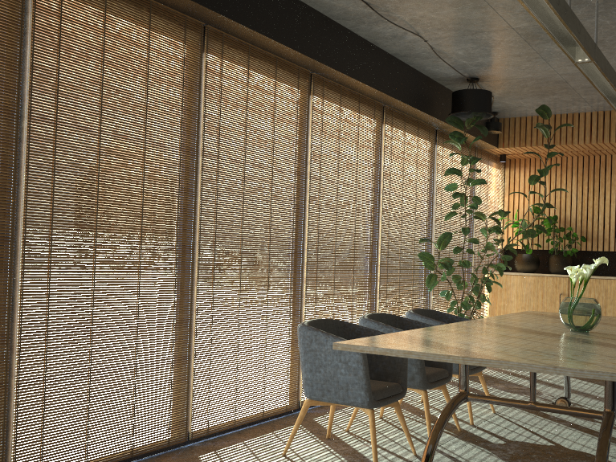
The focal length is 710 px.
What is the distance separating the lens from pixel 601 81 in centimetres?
568

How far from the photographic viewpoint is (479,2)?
5.73 metres

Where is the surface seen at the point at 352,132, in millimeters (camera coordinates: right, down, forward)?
(452, -988, 7141)

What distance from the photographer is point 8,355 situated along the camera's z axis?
154 inches

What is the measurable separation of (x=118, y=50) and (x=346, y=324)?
2.51 metres

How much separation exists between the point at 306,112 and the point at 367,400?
2.83m

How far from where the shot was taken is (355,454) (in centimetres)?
505

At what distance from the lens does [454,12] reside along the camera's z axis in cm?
600

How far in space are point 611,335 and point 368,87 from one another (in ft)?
11.0

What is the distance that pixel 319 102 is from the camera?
6.60 metres

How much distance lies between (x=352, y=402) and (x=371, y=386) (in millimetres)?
253

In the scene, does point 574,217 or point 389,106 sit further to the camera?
point 574,217

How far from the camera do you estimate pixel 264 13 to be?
546cm

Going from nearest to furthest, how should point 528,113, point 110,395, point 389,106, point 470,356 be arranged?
point 470,356 < point 110,395 < point 389,106 < point 528,113

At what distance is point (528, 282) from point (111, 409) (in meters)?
7.42

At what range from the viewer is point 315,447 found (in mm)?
5212

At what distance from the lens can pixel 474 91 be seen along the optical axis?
790cm

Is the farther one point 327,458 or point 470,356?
point 327,458

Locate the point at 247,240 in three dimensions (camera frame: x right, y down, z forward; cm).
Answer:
(-48, 8, 571)

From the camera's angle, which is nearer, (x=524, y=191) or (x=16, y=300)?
(x=16, y=300)

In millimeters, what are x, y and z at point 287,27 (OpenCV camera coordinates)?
(-159, -1623, 5729)

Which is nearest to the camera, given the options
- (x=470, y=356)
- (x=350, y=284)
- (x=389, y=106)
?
(x=470, y=356)

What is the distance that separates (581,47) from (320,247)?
2.89 m
